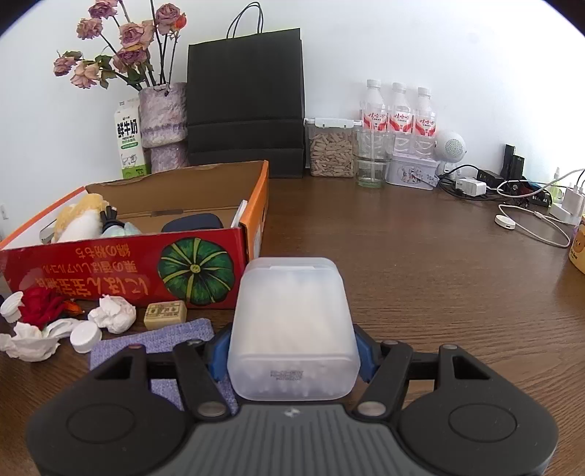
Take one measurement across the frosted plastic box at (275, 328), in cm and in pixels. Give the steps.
Real size ~ 5.1 cm
Edge pixels: (232, 328), (353, 328)
Apparent size = 353 - 232 = 121 px
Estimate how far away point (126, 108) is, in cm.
50.8
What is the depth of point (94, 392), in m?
0.05
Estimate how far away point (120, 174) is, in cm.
69.4
